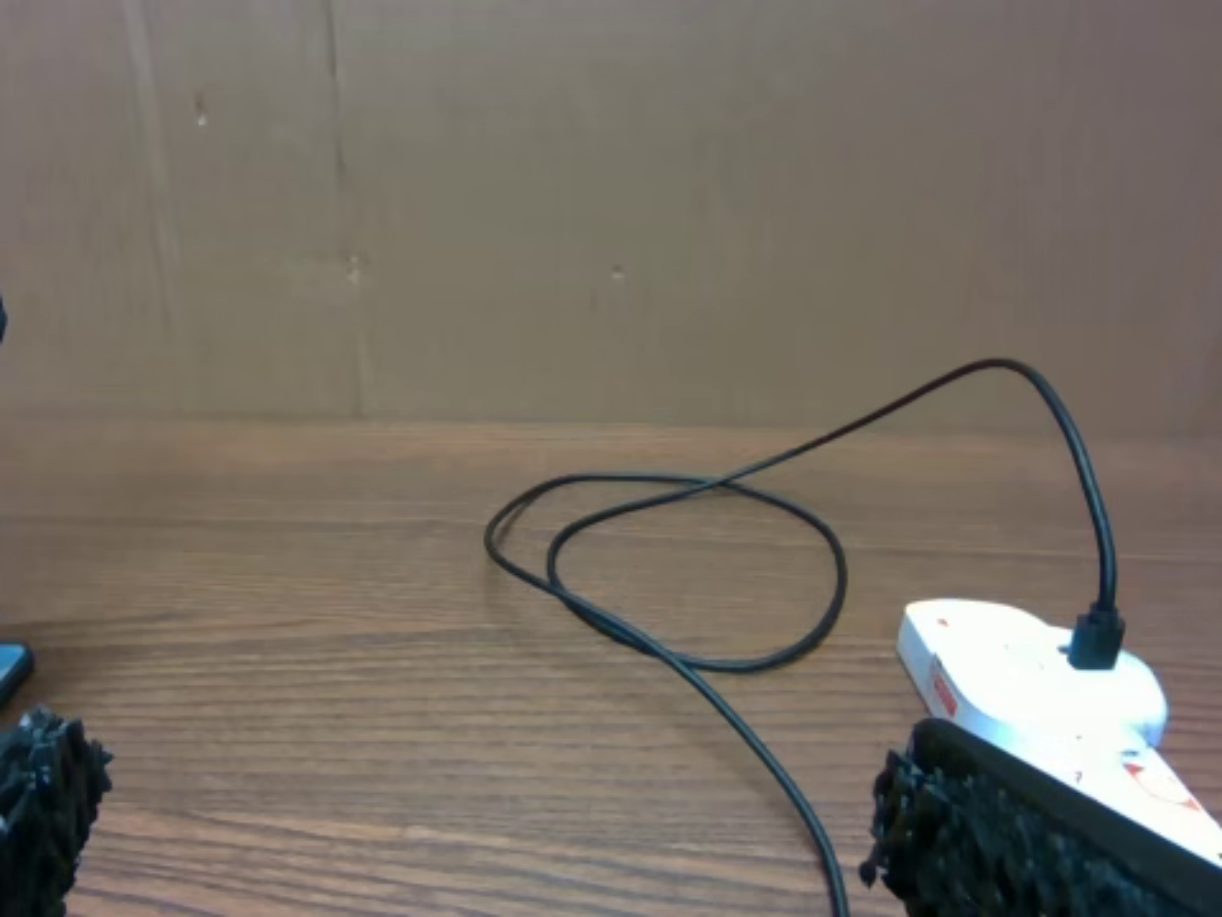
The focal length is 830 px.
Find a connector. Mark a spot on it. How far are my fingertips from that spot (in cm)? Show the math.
Where the fingertips would meet: at (500, 759), depth ≈ 9.5 cm
Connector: at (1101, 627), depth ≈ 28.1 cm
Ahead = object depth - fingertip depth = 28.1 - 9.5 = 18.6 cm
Right of the fingertips ≈ 20.6 cm
Down from the fingertips ≈ 2.4 cm
Total distance = sqrt(ahead^2 + right^2 + down^2) = sqrt(18.6^2 + 20.6^2 + 2.4^2) = 27.9 cm
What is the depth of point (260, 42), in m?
0.543
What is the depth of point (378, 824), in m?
0.304
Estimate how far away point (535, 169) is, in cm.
55.9
